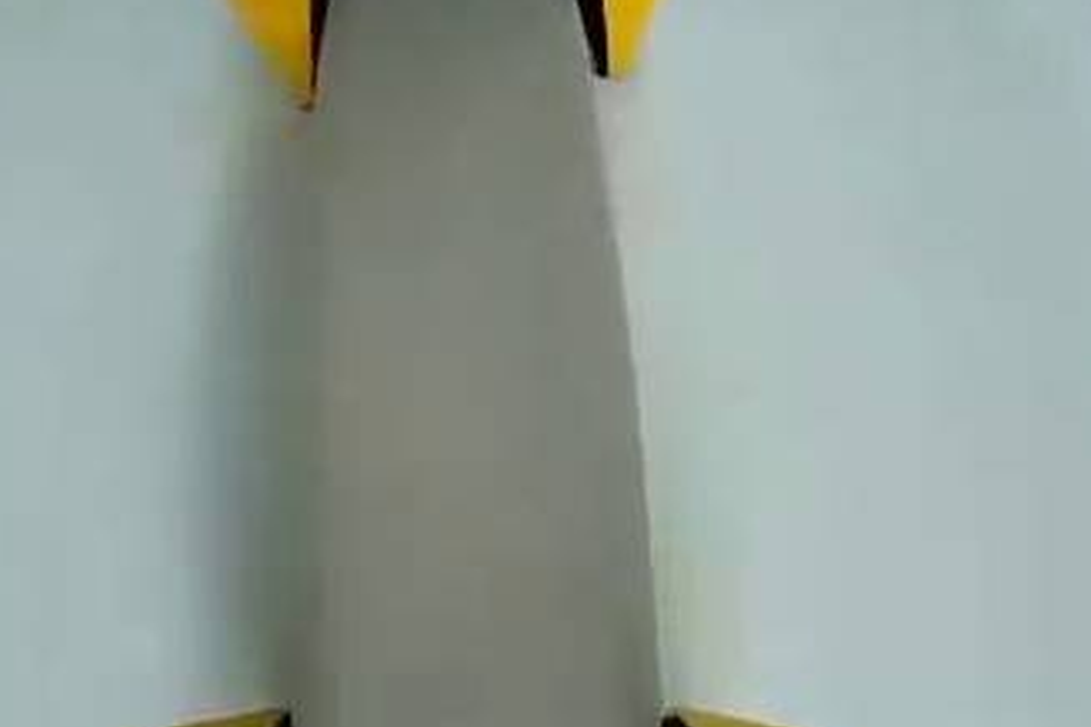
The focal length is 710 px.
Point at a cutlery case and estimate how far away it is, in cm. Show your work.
Pixel: (462, 471)
Edges: (301, 485), (642, 485)
Size in the image = 642 - 301 = 341 px
True size ~ 5.1 cm
Distance = focal length * true size / size in the image = 710 * 5.1 / 341 = 10.6 cm
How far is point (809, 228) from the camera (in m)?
0.151
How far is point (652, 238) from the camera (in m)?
0.149
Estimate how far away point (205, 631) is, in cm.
12.5
